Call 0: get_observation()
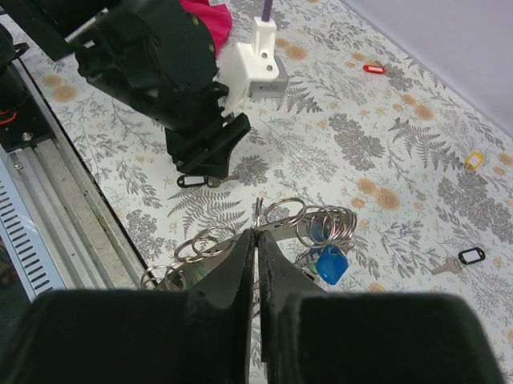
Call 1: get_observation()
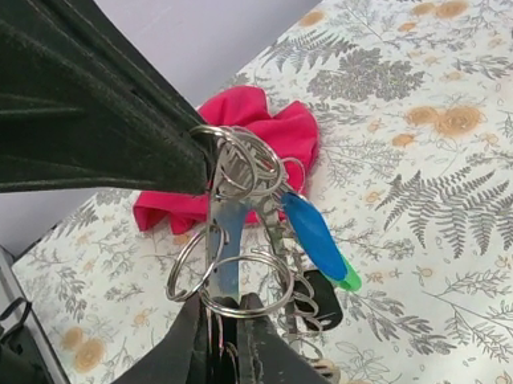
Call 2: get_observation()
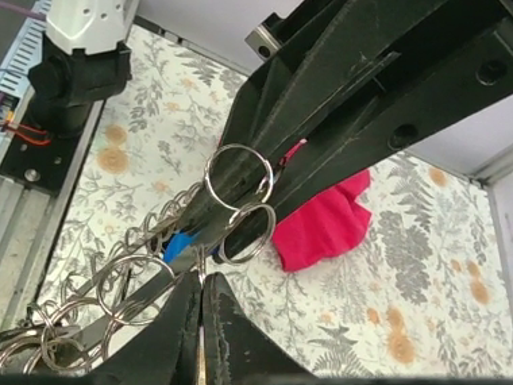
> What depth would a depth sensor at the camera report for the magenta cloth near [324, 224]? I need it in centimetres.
71.5 centimetres
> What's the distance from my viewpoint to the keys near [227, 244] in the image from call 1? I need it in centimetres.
13.3 centimetres
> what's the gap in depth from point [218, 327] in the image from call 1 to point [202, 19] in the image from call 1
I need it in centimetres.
70.9 centimetres
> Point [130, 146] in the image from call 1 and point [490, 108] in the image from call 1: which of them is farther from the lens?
point [490, 108] in the image from call 1
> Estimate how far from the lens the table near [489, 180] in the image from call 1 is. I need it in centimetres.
47.5 centimetres
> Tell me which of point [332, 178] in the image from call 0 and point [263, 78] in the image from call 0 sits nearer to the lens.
point [263, 78] in the image from call 0
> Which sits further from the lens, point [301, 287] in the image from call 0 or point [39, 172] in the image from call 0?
point [39, 172] in the image from call 0
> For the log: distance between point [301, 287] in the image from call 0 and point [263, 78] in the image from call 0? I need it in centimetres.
25.3 centimetres
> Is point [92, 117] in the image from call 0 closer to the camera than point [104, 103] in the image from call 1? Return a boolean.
false
